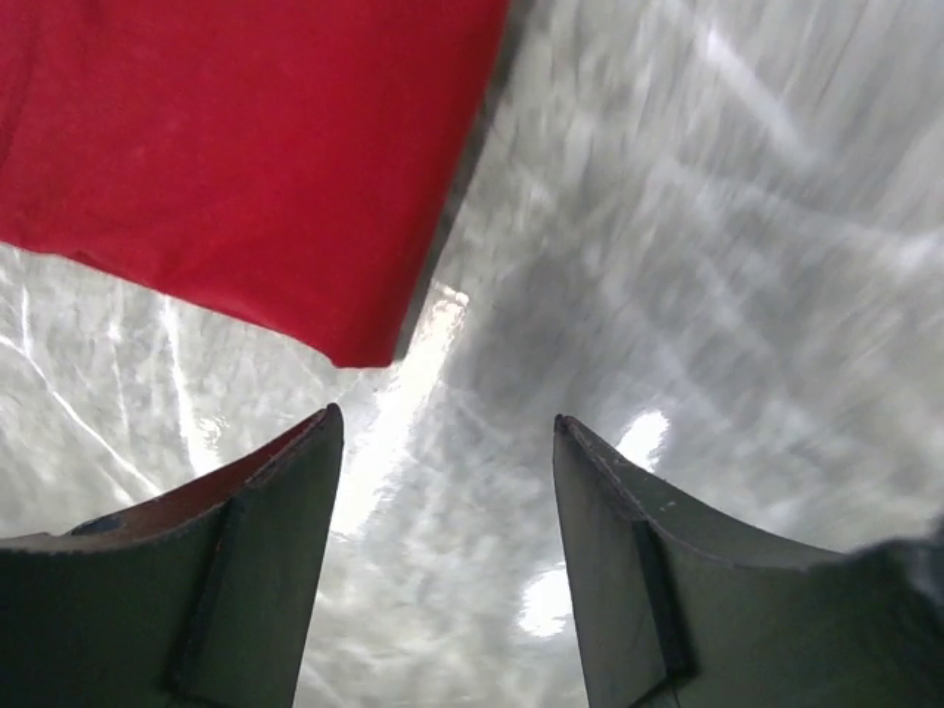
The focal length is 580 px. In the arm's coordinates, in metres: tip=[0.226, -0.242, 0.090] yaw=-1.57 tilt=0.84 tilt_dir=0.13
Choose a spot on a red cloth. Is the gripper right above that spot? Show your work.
Red cloth: pixel (247, 158)
Going straight down, the gripper lands at: (483, 392)
Offset right in the image ≈ -0.091 m
Offset up in the image ≈ 0.089 m
Image right, in the arm's axes = (cos(yaw), sin(yaw)) = (cos(-1.57), sin(-1.57)) = (0.001, -1.000)
Image up, in the arm's axes = (-sin(yaw), cos(yaw)) = (1.000, 0.001)
Move = offset right * image right + offset up * image up = -0.091 * (0.001, -1.000) + 0.089 * (1.000, 0.001) = (0.089, 0.091) m
New position = tip + move = (0.226, -0.242) + (0.089, 0.091) = (0.315, -0.151) m
Length of the move = sqrt(0.089^2 + 0.091^2) = 0.127 m
Lined up (within 0.02 m)? 0.127 >= 0.02, so no
